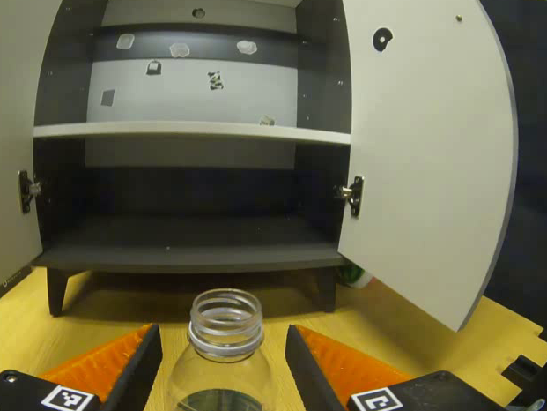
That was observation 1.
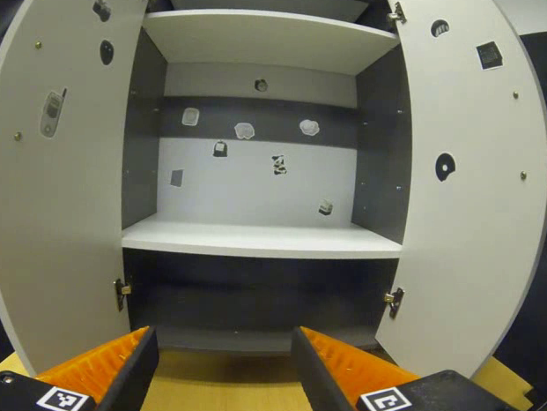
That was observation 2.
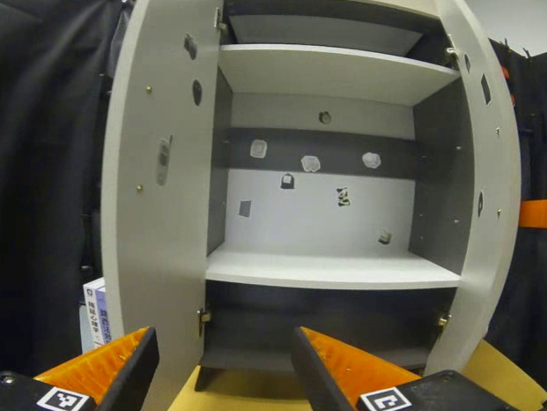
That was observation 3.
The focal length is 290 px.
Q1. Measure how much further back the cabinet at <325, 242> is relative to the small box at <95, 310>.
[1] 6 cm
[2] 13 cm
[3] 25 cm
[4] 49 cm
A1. 3

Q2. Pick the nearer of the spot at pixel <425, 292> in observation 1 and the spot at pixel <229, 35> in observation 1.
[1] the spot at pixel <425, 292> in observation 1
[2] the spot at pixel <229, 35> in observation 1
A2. 1

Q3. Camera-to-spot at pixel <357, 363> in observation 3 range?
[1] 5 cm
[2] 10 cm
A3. 2

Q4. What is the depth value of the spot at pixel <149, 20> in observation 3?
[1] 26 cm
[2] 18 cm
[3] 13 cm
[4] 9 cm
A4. 2

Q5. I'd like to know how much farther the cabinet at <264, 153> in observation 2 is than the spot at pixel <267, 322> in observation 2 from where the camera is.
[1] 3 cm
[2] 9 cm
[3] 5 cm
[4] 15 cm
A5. 4

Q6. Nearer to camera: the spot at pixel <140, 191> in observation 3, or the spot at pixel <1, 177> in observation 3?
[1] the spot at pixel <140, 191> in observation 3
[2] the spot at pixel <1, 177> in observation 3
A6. 1

